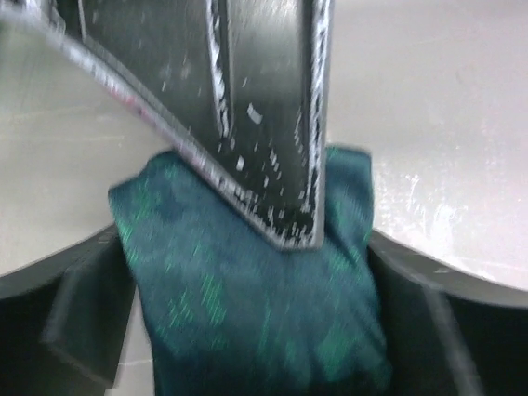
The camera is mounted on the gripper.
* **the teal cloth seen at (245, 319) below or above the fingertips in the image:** below
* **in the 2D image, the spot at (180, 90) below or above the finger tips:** above
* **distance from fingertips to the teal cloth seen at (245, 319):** 7.1 cm
